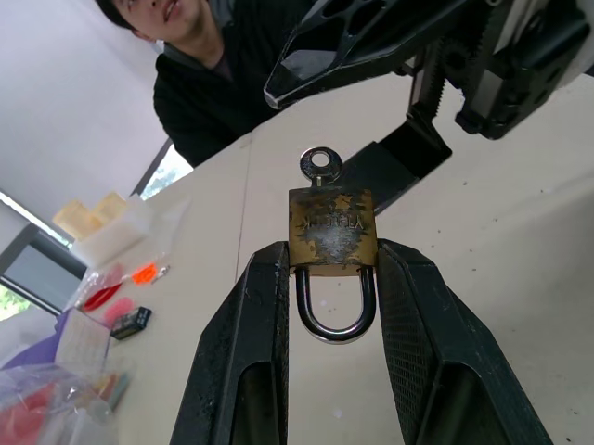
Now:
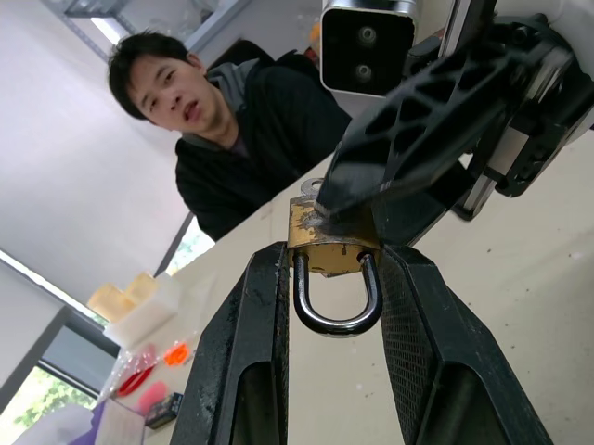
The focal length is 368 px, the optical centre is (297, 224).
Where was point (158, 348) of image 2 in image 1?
[126, 267]
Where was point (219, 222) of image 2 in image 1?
[196, 145]
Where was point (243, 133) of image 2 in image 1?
[228, 54]
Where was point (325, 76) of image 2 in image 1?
out of view
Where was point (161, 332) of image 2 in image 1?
[130, 252]
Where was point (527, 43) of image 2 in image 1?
moved
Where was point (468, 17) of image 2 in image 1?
out of view
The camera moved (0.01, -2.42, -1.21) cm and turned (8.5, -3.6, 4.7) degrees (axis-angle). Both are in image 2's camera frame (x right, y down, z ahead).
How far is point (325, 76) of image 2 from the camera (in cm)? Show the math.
Match in image 1: out of view, so can't triangulate
Estimated depth ~ 16.4 cm
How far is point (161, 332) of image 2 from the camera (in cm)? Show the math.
Match in image 1: (130, 252)
Lens distortion: small
With the camera's turn undone = (130, 252) rotated by (-8.5, 3.6, -4.7) degrees = (158, 319)
Disparity in y = 319 - 332 = -13 px
Pixels from centre = 319 - 224 = 95 px
Depth = (focal length * move down - pixels from centre * move ahead) / disparity = (368 * (-2.42) - 95 * (-1.21)) / (-13) = (-890.56 - (-114.95)) / (-13) = -775.61 / (-13) = 59.7 cm
